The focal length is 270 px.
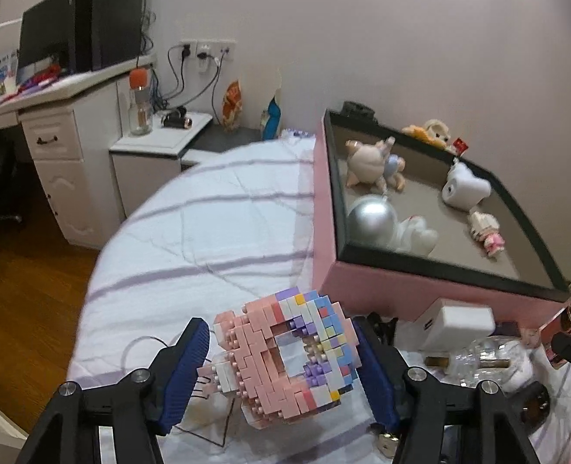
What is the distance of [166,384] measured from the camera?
66mm

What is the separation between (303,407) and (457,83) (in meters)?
1.298

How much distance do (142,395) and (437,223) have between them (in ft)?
0.992

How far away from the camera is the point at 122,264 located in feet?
0.514

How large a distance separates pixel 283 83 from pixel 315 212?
963mm

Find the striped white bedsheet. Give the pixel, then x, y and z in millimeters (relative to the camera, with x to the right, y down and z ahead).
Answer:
[204, 227], at (-61, -4, 195)

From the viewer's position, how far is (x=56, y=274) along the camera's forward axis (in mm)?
834

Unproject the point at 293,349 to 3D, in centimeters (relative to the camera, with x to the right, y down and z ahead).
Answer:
(0.5, 6.6, 14.1)

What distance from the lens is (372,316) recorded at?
16.0 cm

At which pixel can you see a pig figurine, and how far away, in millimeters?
(373, 165), 257 millimeters

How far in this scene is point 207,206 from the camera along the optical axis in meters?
0.213

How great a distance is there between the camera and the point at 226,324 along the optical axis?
0.307ft

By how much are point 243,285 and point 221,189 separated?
105 mm

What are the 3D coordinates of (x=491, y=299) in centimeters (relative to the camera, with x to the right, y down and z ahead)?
(15.2, 4.5, 14.8)

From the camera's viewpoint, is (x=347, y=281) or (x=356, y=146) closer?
(x=347, y=281)

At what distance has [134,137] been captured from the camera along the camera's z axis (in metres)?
0.851

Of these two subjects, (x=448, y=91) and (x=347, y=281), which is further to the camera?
(x=448, y=91)

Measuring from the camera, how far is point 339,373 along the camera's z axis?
3.36 inches

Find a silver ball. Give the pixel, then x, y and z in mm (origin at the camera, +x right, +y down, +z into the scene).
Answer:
(369, 219), at (57, -9, 177)

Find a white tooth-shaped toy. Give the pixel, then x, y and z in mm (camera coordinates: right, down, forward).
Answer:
[464, 186], at (218, -59, 270)

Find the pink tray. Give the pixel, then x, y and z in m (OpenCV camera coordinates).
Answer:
(412, 280), at (0.074, 0.027, 0.140)

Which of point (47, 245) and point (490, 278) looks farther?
point (47, 245)
